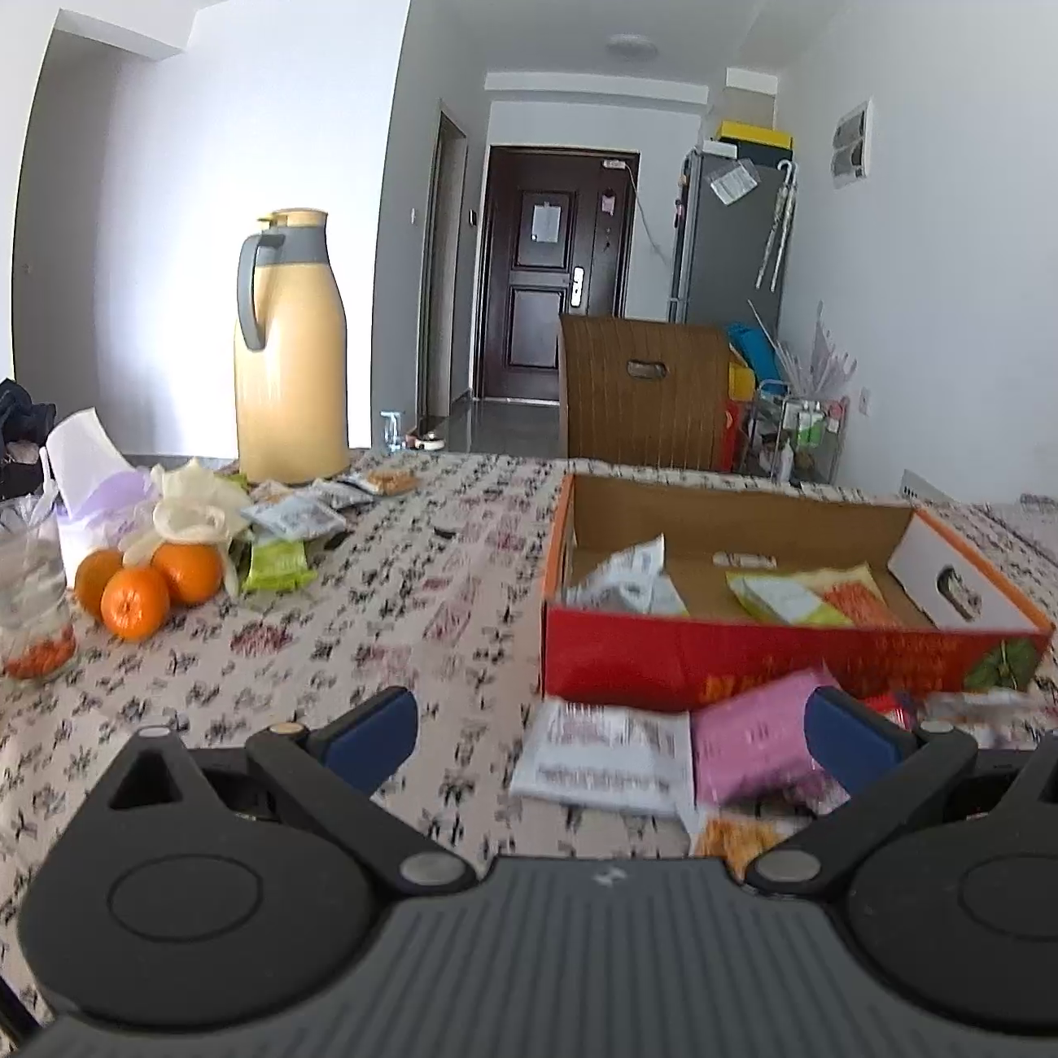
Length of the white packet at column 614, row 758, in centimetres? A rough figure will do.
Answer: Approximately 8 centimetres
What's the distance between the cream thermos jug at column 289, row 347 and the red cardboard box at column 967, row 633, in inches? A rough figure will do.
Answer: Approximately 26 inches
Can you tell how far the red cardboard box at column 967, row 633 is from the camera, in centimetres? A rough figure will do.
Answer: Approximately 31 centimetres
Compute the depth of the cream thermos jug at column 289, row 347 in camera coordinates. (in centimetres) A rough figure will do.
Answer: Approximately 55 centimetres
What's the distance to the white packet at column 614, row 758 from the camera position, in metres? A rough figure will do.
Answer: Approximately 0.28 metres
